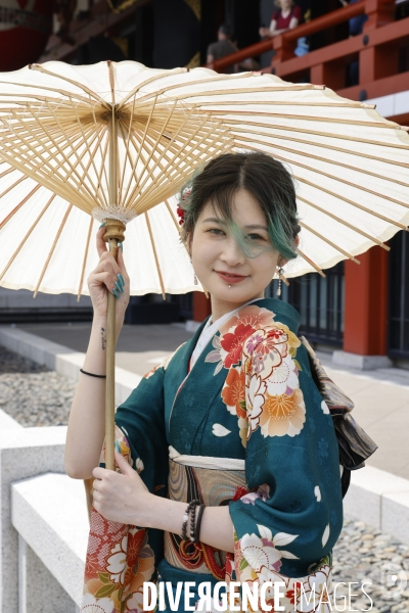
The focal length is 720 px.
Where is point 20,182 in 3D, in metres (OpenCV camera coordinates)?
(-0.49, -0.33, 1.91)

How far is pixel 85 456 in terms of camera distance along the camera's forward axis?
1476 millimetres

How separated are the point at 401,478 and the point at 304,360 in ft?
9.06

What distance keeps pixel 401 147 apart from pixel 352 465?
0.78 meters

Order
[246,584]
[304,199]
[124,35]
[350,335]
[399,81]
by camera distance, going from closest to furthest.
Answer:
[246,584], [304,199], [399,81], [350,335], [124,35]

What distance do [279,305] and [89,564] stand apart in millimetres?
663

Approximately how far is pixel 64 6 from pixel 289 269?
1431cm

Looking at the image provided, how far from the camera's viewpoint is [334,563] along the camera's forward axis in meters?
3.31

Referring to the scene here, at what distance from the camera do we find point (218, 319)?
1466 mm

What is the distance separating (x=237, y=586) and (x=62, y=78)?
109cm

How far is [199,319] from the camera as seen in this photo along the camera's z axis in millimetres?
12156

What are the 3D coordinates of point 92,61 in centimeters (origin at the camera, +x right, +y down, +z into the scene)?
(-220, -481, 1420)

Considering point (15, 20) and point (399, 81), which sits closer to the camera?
point (399, 81)

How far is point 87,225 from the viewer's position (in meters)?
2.02

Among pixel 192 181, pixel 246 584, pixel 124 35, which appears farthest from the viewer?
pixel 124 35

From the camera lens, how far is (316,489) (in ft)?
3.93

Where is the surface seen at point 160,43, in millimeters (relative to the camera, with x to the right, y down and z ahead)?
(-727, -4301, 11805)

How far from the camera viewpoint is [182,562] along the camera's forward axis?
4.73ft

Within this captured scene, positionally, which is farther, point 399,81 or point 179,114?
point 399,81

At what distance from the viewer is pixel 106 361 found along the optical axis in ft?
4.82

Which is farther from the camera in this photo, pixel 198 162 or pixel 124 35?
pixel 124 35

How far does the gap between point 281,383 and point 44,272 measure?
3.23 feet

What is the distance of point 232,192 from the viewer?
1388 mm
